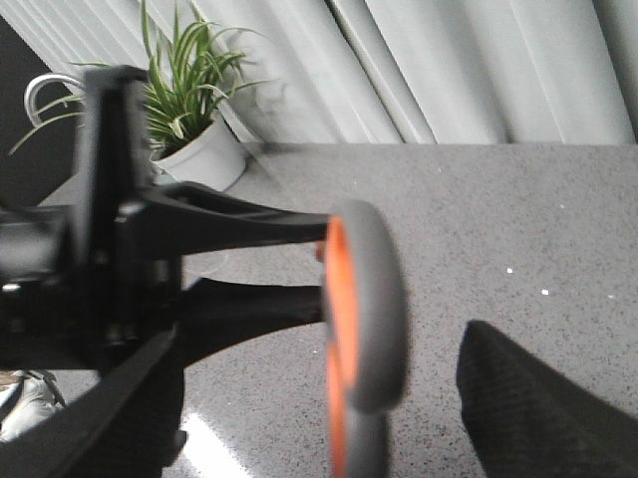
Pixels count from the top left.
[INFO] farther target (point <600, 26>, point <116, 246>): Point <600, 26>
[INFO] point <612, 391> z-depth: 35.6 cm
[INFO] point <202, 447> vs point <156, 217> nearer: Point <156, 217>
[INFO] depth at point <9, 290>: 16.2 cm
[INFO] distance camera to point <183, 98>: 100.1 cm
